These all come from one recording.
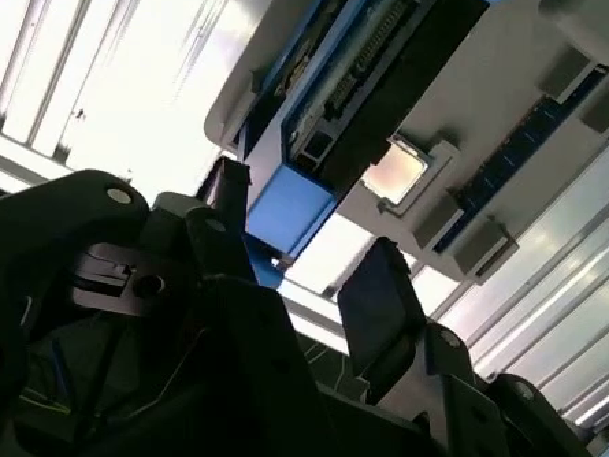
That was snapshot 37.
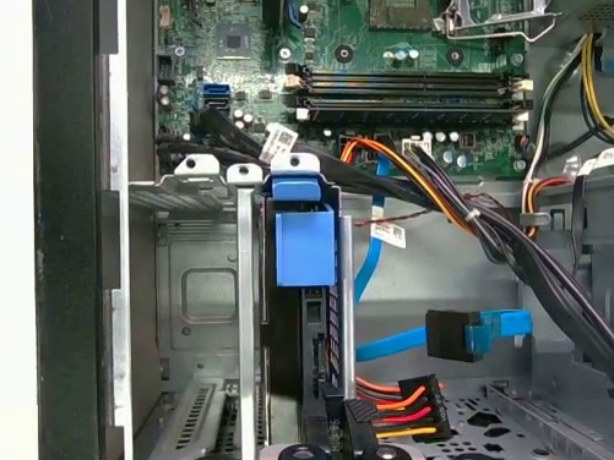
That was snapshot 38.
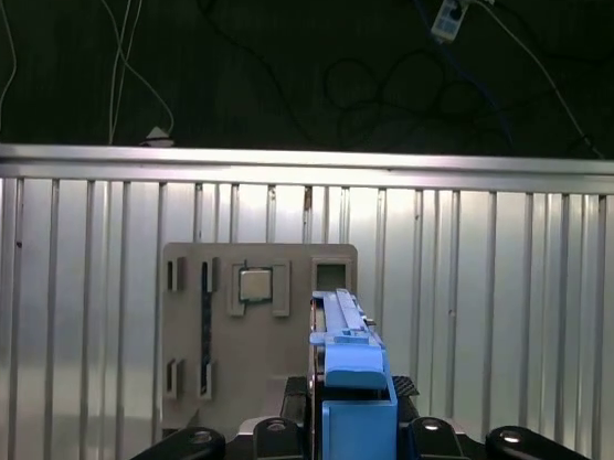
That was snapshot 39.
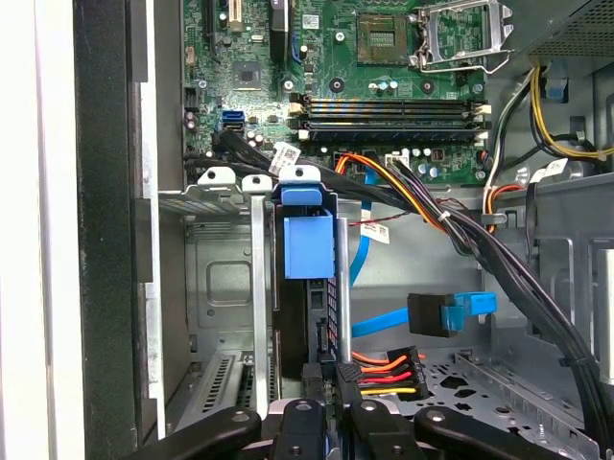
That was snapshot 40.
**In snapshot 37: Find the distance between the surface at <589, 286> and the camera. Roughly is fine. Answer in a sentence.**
Along the camera's viewing axis, the surface at <589, 286> is 16 inches out.

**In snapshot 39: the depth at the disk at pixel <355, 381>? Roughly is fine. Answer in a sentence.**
The disk at pixel <355, 381> is at a depth of 5 inches.

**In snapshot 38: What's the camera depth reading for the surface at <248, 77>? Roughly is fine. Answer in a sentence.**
The surface at <248, 77> appears at a camera distance of 12 inches.

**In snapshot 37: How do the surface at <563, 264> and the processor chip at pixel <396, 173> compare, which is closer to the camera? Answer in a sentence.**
In the comparison between the surface at <563, 264> and the processor chip at pixel <396, 173>, the closer to the camera is the processor chip at pixel <396, 173>.

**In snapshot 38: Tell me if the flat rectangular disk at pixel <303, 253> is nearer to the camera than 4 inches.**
No.

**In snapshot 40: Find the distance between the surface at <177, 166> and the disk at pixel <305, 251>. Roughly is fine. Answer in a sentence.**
The direct distance between the surface at <177, 166> and the disk at pixel <305, 251> works out to 6 inches.

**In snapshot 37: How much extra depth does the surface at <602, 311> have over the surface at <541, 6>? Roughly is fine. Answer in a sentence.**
The camera's distance to the surface at <602, 311> is greater than its distance to the surface at <541, 6> by 9 inches.

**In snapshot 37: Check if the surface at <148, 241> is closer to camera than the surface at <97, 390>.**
Yes.

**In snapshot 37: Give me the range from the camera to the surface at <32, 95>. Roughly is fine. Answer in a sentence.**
The surface at <32, 95> appears at a camera distance of 12 inches.

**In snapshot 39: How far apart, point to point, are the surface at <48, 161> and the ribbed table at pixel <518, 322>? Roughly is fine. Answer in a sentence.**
The direct distance between the surface at <48, 161> and the ribbed table at pixel <518, 322> works out to 21 inches.

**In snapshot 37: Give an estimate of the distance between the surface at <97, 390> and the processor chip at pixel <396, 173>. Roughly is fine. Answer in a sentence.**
In the real scene, the surface at <97, 390> and the processor chip at pixel <396, 173> are separated by 44 inches, point to point.

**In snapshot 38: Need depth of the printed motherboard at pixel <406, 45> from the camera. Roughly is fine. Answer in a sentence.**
Along the camera's viewing axis, the printed motherboard at pixel <406, 45> is 13 inches out.

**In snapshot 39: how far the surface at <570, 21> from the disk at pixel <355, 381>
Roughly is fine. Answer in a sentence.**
The 3D distance between the surface at <570, 21> and the disk at pixel <355, 381> comes to 61 inches.

